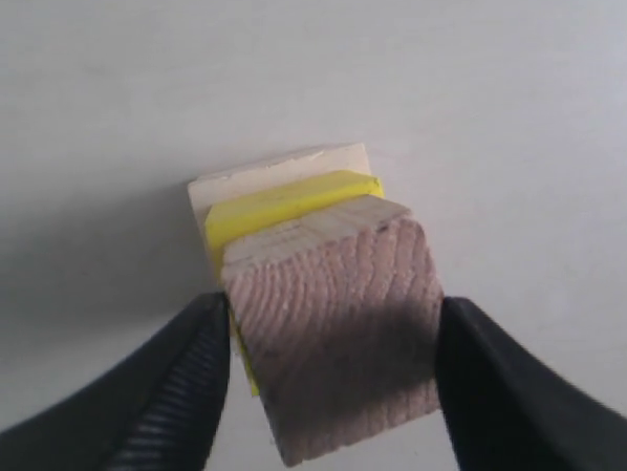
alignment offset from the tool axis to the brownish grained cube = Left by 0.002 m, up by 0.010 m.
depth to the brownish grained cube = 0.119 m.
